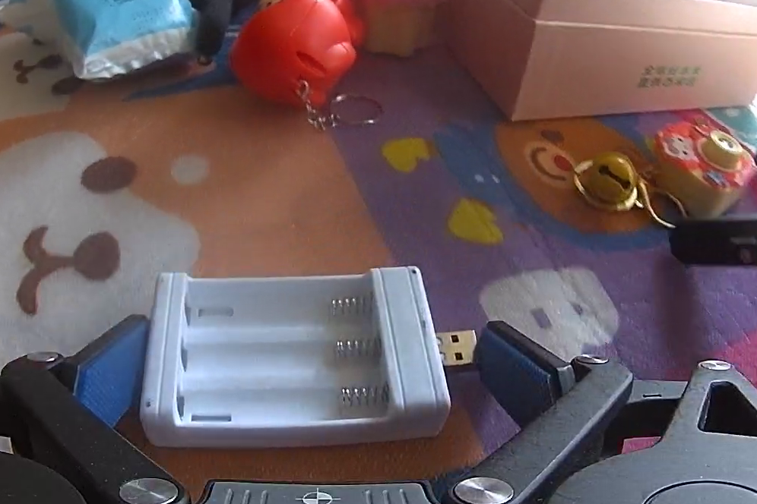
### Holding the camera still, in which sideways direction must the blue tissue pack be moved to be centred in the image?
right

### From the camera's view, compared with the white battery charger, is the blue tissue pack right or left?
left

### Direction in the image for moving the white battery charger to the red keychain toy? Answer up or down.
up

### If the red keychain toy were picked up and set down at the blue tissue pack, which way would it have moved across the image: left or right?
left

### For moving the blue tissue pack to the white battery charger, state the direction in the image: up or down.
down

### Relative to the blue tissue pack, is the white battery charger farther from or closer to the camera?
closer

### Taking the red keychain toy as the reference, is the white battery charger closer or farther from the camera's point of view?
closer

